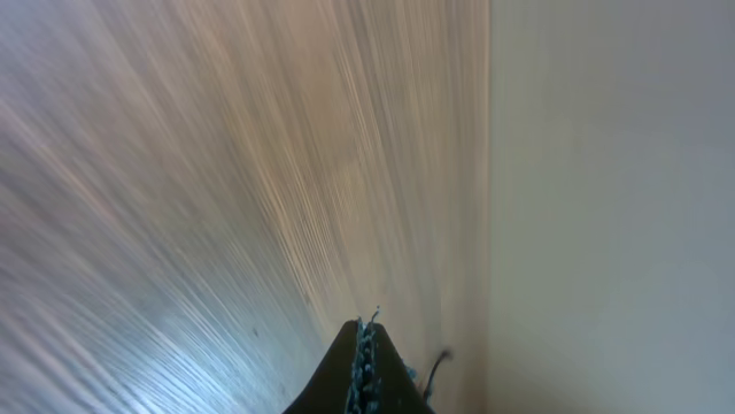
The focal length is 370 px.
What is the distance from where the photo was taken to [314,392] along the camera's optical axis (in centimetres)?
6.0

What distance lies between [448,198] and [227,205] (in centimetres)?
33.1

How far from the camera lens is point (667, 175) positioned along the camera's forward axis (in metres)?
0.439

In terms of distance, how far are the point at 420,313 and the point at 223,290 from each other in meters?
0.333

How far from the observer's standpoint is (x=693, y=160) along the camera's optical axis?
16.33 inches

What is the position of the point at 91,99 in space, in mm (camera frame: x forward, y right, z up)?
(163, -122, 48)

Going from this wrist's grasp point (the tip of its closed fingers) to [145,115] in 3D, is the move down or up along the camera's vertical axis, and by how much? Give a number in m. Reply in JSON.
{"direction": "up", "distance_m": 0.079}

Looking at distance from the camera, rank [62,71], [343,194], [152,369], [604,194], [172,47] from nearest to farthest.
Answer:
[62,71]
[172,47]
[152,369]
[343,194]
[604,194]

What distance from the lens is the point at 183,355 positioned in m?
0.231

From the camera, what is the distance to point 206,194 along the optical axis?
21.7 centimetres

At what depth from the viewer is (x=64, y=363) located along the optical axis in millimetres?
180

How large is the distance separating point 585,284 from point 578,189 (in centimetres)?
18.1

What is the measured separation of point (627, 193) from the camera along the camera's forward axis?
480mm

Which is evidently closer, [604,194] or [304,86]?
[304,86]

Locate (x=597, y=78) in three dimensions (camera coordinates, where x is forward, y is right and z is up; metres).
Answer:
(0.428, 0.266, 0.150)

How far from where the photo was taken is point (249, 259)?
0.255 meters

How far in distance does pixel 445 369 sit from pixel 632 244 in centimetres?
36.5

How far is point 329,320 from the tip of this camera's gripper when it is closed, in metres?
0.264

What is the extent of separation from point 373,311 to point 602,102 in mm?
363

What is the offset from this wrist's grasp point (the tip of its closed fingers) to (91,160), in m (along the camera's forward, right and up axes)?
(0.073, -0.125, 0.055)

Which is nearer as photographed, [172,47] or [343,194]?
[172,47]

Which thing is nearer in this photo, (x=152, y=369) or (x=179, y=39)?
(x=179, y=39)

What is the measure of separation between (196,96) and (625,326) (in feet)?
2.275

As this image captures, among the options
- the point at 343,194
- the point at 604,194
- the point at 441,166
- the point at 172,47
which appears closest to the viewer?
the point at 172,47

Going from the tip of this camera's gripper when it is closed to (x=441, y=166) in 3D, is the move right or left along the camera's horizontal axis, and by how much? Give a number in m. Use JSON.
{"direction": "right", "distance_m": 0.090}

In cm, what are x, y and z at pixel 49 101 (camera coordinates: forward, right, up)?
(15.2, -13.1, 4.4)

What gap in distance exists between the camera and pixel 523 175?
56.1cm
